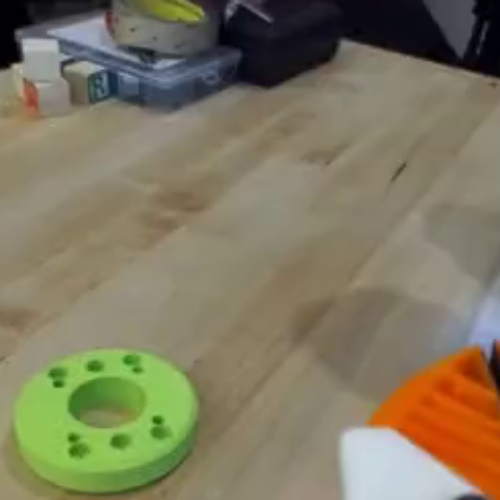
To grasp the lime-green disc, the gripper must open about 8.5 cm.
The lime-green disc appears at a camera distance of 38.7 cm.
